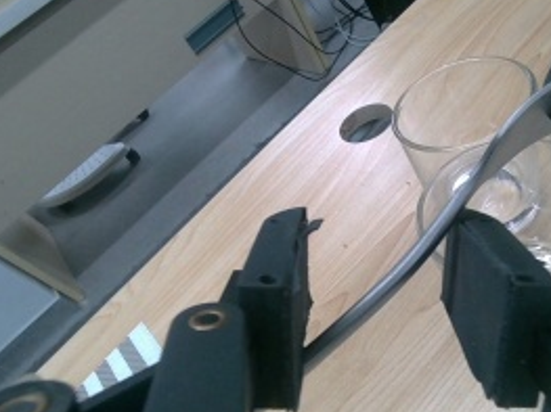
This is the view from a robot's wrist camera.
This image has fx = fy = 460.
<question>The surface at (38, 335) and the surface at (371, 57): which one is nearer to the camera?</question>
<answer>The surface at (371, 57)</answer>
<question>So is the surface at (386, 1) further from the camera than 2 meters, would you say?</question>
<answer>No</answer>
<question>Depth reading at the surface at (59, 151)? Give it in meters.</question>
<answer>1.34 meters</answer>
<question>which one closer to camera, the surface at (342, 9) or the surface at (216, 277)?</question>
<answer>The surface at (216, 277)</answer>
